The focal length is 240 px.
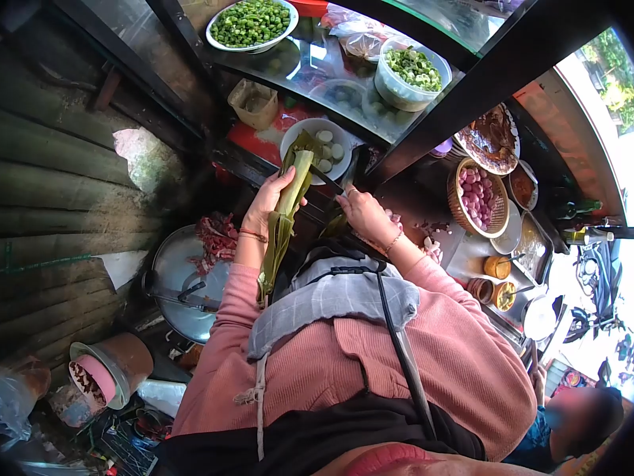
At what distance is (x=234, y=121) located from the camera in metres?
0.55

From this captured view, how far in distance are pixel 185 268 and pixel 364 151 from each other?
56.2 centimetres

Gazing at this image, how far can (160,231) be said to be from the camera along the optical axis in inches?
26.15

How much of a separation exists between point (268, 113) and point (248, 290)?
0.39 m

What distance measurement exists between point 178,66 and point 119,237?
43.2cm

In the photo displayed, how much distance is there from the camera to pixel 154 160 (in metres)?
0.46

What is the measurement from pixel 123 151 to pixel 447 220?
0.74 meters

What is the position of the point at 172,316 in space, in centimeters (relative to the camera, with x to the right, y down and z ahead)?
(-42.5, 23.7, 60.3)

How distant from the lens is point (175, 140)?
1.529ft

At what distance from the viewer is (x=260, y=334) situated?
0.25 meters

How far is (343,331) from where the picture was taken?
0.22 meters

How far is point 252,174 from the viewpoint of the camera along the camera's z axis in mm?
552

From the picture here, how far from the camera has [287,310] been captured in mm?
261

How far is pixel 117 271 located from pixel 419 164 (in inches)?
31.77

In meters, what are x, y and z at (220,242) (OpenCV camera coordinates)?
(-0.237, 0.011, 0.567)

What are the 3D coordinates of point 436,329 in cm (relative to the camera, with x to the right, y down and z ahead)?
(12.5, 9.5, 21.9)

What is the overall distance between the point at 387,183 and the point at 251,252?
1.124 feet

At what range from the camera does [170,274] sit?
0.60m
